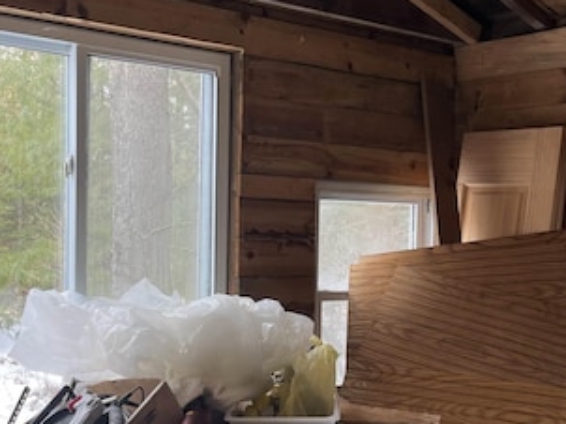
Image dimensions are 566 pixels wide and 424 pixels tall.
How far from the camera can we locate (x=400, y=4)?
11.8 feet

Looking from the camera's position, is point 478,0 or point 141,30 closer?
point 141,30

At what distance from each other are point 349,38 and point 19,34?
1.38 meters

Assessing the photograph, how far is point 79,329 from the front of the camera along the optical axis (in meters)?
2.28

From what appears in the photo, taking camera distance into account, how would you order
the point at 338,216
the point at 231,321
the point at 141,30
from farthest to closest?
the point at 338,216
the point at 141,30
the point at 231,321

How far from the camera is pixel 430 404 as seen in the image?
3093 millimetres

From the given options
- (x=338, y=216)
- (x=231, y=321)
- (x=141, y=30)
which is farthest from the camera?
(x=338, y=216)

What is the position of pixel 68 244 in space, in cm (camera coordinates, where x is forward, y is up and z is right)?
(272, -10, -68)

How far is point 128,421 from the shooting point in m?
1.92

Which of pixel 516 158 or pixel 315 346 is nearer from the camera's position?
pixel 315 346

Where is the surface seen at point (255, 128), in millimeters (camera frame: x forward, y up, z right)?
(3173, 301, -101)

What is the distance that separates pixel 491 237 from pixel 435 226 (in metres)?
0.22

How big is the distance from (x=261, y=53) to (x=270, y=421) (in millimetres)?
1468

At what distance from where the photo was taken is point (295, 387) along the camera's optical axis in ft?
7.69

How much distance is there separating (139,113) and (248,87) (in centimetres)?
44

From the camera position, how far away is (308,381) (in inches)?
91.9

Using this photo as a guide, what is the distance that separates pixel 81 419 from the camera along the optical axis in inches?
72.5

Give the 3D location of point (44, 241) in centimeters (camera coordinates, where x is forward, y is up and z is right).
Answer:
(268, -9, -75)

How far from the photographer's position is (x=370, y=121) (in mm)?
3552

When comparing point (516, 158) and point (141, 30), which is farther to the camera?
point (516, 158)

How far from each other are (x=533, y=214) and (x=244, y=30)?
1.31m

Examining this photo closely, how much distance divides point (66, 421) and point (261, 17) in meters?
1.80

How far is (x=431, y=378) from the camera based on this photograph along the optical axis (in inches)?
123
